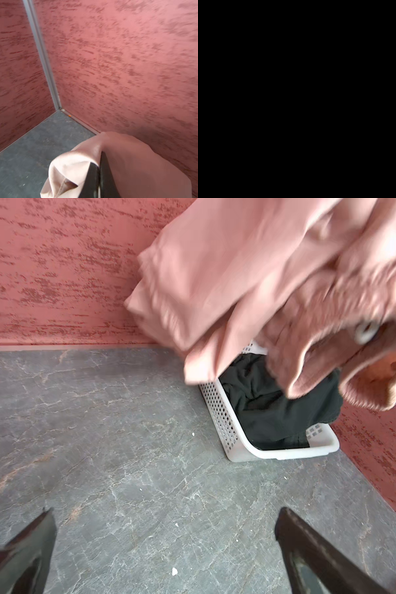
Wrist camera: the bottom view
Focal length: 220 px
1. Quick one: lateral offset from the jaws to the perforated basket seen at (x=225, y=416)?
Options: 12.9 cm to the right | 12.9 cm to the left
12.9 cm to the right
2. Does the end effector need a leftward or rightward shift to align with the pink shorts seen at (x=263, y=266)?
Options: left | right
right
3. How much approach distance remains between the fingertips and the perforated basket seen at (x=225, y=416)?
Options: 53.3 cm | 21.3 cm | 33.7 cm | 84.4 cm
33.7 cm
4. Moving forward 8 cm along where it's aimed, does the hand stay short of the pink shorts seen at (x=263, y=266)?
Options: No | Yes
Yes
